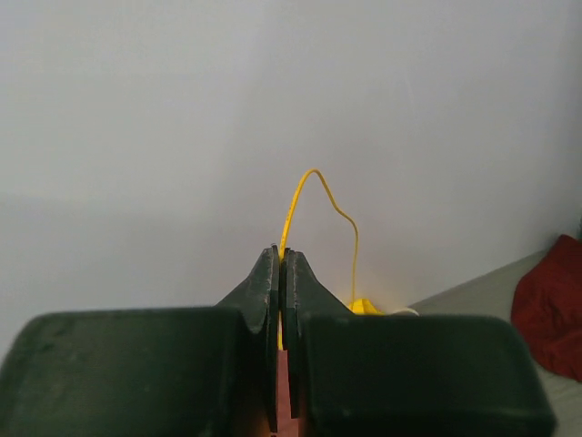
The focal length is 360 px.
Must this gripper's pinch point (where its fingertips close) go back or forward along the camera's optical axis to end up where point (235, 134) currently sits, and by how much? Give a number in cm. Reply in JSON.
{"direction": "forward", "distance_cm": 27.7}

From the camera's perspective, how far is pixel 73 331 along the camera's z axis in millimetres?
33

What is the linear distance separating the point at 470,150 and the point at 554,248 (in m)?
0.305

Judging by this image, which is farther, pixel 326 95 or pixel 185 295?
pixel 185 295

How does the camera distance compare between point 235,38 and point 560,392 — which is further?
point 235,38

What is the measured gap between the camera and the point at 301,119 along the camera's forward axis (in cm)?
42.7

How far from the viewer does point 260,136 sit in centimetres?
43.2

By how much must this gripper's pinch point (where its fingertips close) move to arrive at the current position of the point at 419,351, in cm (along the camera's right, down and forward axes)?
(1.4, -0.6, -11.8)

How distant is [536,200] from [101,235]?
0.659 meters

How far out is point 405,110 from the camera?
43.8cm

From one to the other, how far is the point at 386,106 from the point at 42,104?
38.5 centimetres

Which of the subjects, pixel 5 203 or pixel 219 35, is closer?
pixel 219 35

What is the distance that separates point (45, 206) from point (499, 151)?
61.1 centimetres

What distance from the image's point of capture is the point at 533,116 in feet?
1.540

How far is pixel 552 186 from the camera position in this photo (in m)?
0.550

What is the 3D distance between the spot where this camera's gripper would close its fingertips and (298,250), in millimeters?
404

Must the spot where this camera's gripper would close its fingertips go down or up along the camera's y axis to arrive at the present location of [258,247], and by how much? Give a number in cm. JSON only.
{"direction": "down", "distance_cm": 2.6}

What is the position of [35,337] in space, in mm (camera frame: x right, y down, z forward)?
(-24, 11, 32)

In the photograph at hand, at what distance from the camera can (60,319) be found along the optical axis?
34mm

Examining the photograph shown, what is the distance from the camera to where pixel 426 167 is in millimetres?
493

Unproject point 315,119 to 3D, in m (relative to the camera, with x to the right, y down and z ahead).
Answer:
(0.027, -0.118, 0.429)

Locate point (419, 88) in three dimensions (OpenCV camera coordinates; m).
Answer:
(0.152, -0.155, 0.424)

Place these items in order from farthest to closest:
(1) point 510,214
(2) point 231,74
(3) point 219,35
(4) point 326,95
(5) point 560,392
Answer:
(1) point 510,214
(4) point 326,95
(2) point 231,74
(3) point 219,35
(5) point 560,392

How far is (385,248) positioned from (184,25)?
418 mm

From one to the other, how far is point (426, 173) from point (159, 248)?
0.396m

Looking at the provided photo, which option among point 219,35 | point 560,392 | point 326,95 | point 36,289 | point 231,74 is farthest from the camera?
point 36,289

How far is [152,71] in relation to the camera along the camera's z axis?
0.372 m
